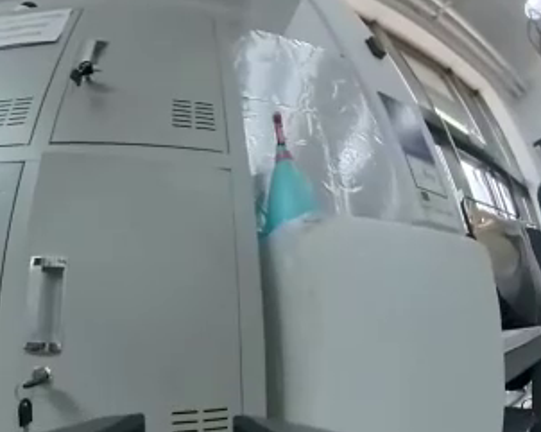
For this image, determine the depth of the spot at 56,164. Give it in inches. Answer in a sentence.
That's 11.3 inches.
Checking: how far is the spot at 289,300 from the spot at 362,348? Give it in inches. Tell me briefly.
Looks like 4.3 inches.
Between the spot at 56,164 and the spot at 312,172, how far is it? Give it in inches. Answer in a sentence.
It comes to 18.3 inches.
